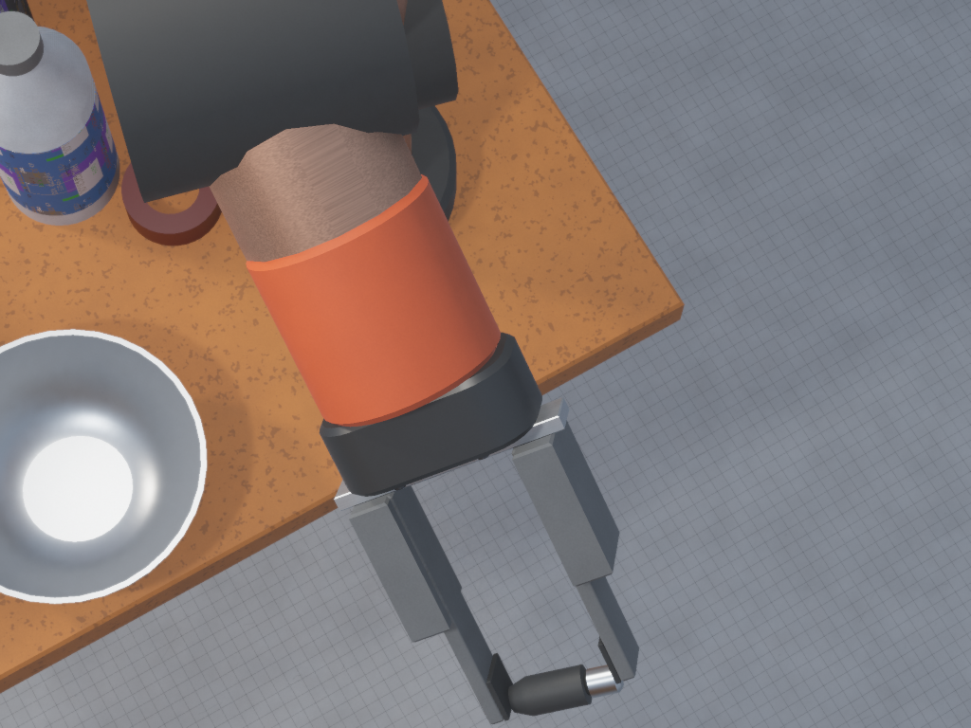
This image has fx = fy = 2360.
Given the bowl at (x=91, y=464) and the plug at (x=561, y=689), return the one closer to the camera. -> plug
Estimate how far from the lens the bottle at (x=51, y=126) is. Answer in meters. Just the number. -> 1.22
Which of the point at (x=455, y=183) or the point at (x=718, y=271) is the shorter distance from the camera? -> point at (x=455, y=183)
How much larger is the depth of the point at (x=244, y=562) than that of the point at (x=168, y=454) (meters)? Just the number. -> 0.95
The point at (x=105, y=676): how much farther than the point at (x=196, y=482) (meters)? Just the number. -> 0.95
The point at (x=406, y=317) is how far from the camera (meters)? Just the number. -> 0.83
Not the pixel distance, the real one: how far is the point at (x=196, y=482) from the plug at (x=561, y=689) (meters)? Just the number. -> 0.39
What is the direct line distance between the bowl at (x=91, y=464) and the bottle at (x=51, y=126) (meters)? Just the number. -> 0.19
